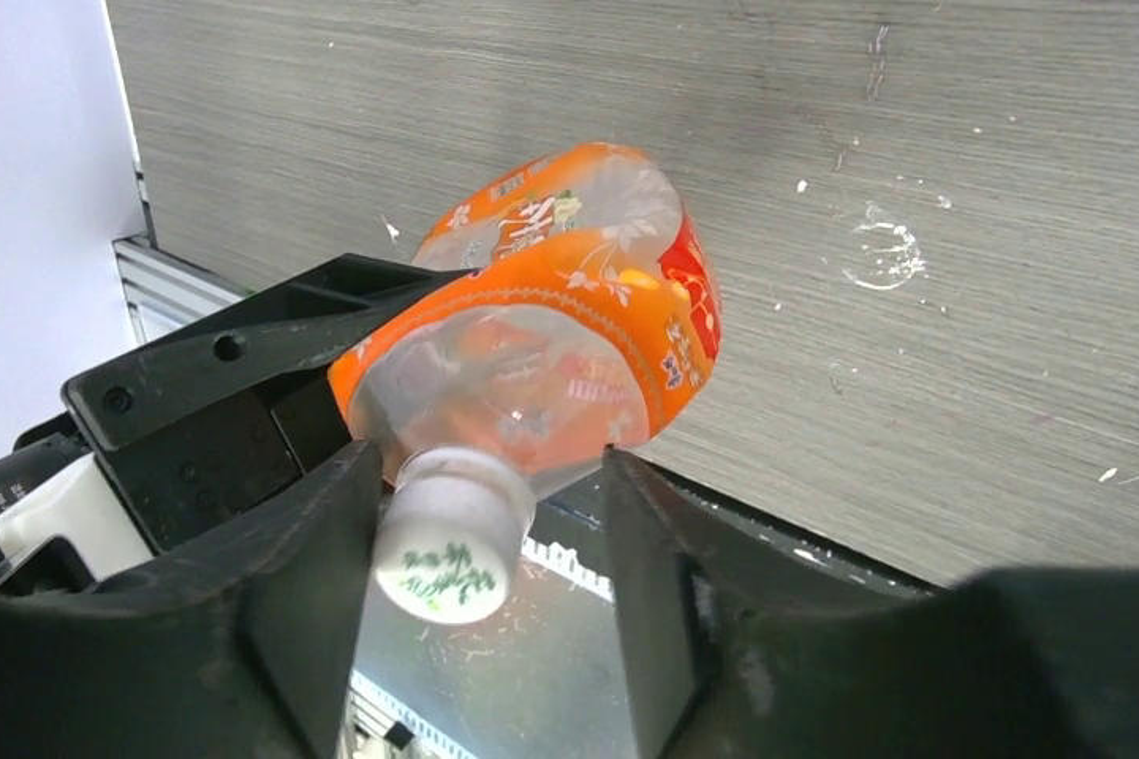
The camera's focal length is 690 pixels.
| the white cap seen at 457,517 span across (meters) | 0.028 |
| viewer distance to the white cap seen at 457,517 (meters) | 0.133 |
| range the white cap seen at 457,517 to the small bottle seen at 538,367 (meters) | 0.048 |
